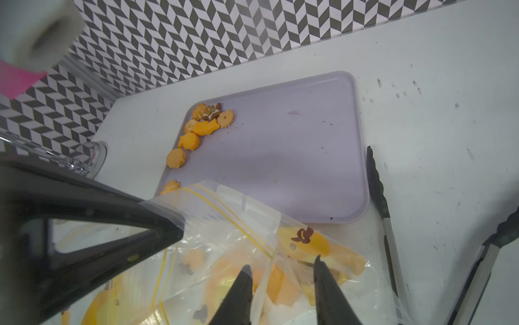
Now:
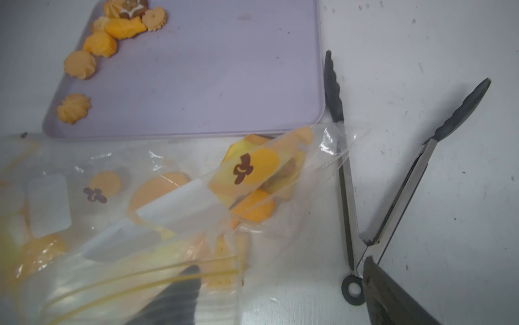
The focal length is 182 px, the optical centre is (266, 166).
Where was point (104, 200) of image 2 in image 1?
[191, 273]
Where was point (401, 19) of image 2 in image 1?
[442, 105]
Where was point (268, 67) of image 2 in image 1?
[314, 156]
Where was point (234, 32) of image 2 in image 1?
[284, 126]
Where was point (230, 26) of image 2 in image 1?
[280, 120]
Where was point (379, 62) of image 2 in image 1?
[422, 150]
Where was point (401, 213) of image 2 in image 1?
out of view
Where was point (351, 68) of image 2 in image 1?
[393, 157]
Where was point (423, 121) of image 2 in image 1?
[480, 214]
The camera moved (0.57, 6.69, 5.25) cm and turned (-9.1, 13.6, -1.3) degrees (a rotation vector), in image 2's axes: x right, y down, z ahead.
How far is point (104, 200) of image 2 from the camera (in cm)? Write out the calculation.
Match in image 1: (191, 273)
Lens distortion: small, but non-square pixels can throw off triangulation
Depth: about 22.1 cm
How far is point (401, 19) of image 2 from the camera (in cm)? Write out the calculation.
Match in image 1: (442, 105)
Lens distortion: small, but non-square pixels can throw off triangulation
Depth: about 25.8 cm
